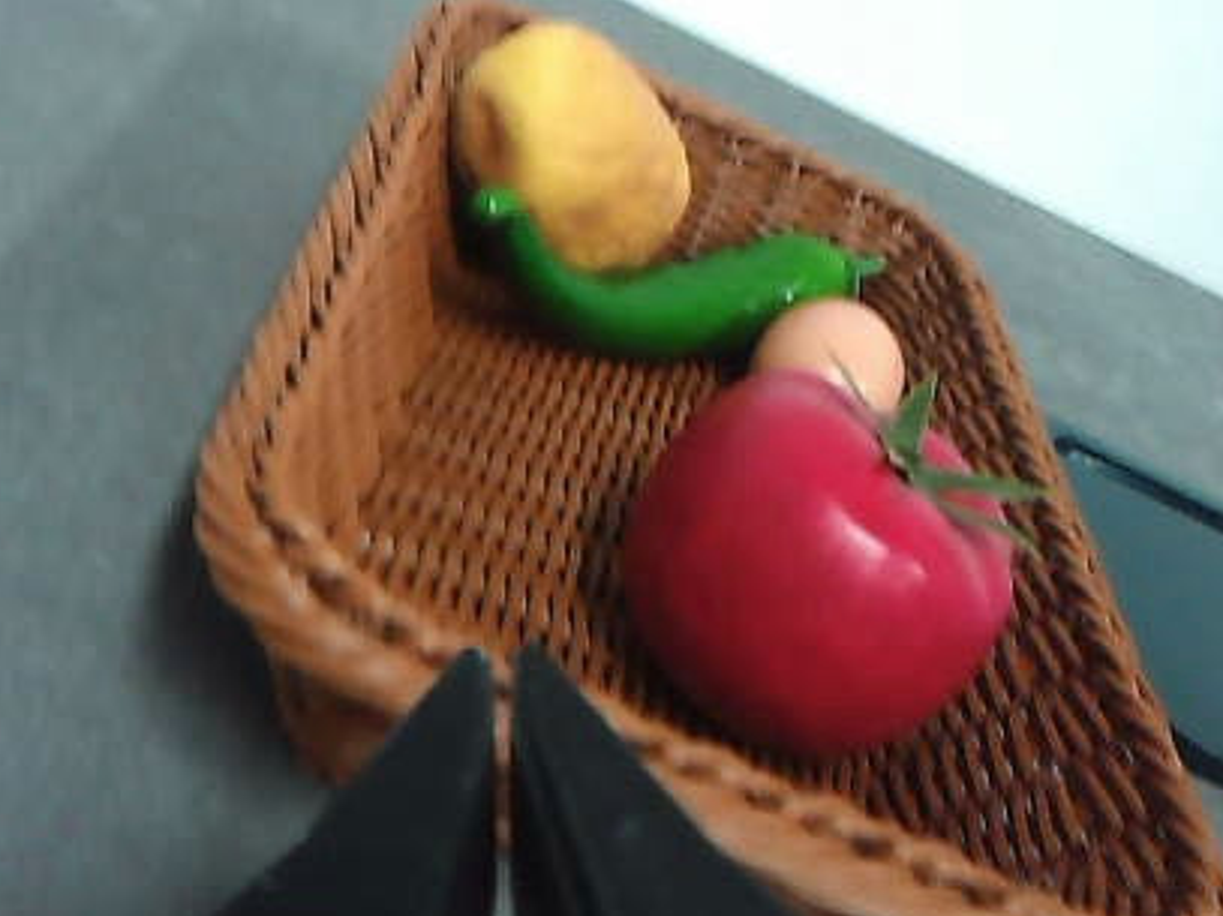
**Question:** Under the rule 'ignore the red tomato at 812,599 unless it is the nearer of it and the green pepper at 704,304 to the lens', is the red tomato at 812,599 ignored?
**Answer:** no

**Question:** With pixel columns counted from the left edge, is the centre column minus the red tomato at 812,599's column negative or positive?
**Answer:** negative

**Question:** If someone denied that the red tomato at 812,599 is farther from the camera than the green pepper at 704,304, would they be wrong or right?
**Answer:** right

